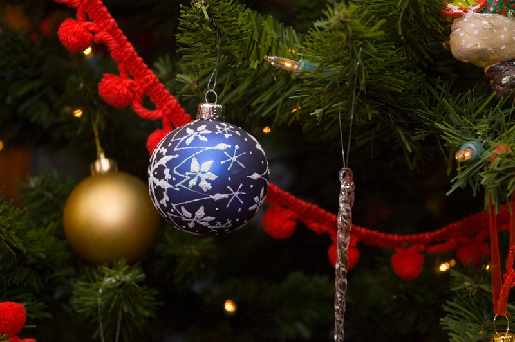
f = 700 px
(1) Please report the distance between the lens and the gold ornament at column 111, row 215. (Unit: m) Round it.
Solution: about 0.46 m
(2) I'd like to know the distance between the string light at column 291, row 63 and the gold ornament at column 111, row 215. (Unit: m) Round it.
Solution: about 0.17 m
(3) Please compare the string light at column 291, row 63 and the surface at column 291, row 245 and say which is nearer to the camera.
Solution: the string light at column 291, row 63
